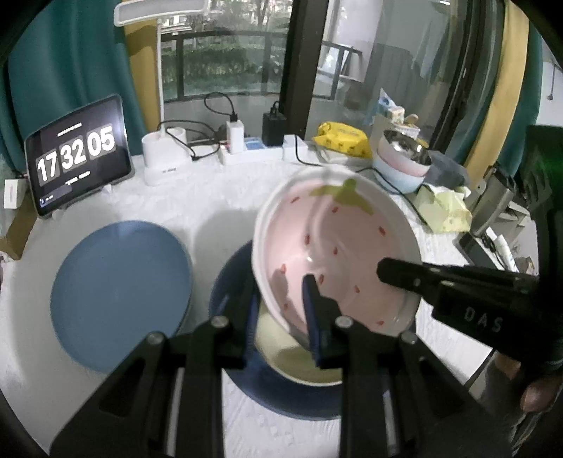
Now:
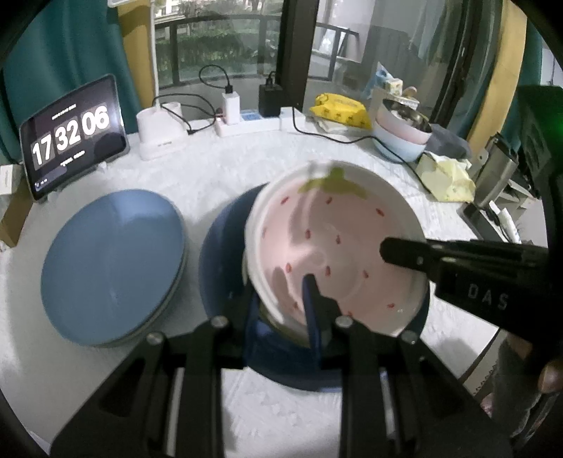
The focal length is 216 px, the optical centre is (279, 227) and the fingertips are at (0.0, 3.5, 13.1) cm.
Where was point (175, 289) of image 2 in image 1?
[183, 324]
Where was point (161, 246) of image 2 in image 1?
[167, 279]
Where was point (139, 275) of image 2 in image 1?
[146, 307]
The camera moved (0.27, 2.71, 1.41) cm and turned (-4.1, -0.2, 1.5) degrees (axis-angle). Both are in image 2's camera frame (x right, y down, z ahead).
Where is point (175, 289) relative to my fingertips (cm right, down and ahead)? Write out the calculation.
In image 1: (183, 324)
Lens distortion: too large to triangulate
Depth: about 15.9 cm
Right of the camera: about -8.7 cm
Down from the camera: about 5.1 cm
Offset = (right, down, depth) - fingertips = (-8.7, 5.1, 15.9) - (0.0, 3.5, 13.1) = (-8.7, 1.6, 2.8) cm
Would closing now pinch that exact spot? no
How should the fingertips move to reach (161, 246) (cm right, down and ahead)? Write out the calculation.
In image 1: (167, 279)
Lens distortion: too large to triangulate
Depth: about 21.4 cm
Right of the camera: about -13.1 cm
Down from the camera: about 2.1 cm
Offset = (right, down, depth) - fingertips = (-13.1, 2.1, 21.4) - (0.0, 3.5, 13.1) = (-13.1, -1.4, 8.3) cm
Would closing now pinch that exact spot? no
